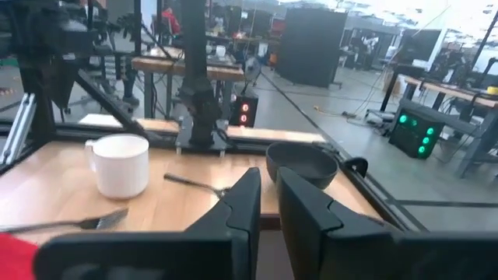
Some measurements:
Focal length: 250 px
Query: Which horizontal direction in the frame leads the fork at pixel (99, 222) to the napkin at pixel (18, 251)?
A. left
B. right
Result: A.
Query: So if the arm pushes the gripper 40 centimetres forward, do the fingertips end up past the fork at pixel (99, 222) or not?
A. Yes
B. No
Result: A.
